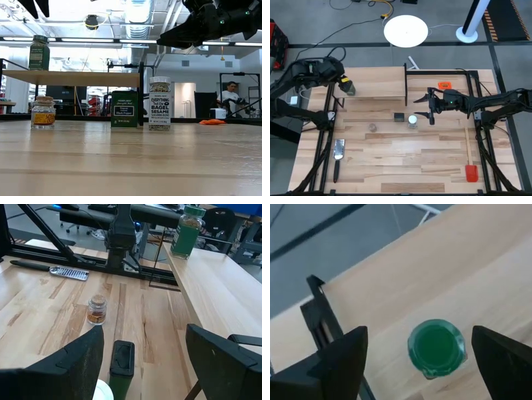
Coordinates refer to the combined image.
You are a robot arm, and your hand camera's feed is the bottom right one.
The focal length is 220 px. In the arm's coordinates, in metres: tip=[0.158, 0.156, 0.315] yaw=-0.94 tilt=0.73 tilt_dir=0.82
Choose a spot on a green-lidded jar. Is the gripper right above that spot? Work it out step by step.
Green-lidded jar: at (435, 347)
Spot straight below the gripper: (430, 352)
Offset right in the picture ~ 0.004 m
Offset up in the picture ~ 0.003 m
Picture right, in the arm's axes = (cos(yaw), sin(yaw)) = (cos(-0.94), sin(-0.94)) = (0.590, -0.808)
Picture up, in the arm's axes = (-sin(yaw), cos(yaw)) = (0.808, 0.590)
Move = offset right * picture right + offset up * picture up = 0.004 * (0.590, -0.808) + 0.003 * (0.808, 0.590) = (0.005, -0.001) m
New position = tip + move = (0.158, 0.156) + (0.005, -0.001) = (0.163, 0.155) m
Length of the move = sqrt(0.005**2 + (-0.001)**2) = 0.005 m
Lined up (within 0.02 m)? 0.005 < 0.02, so yes
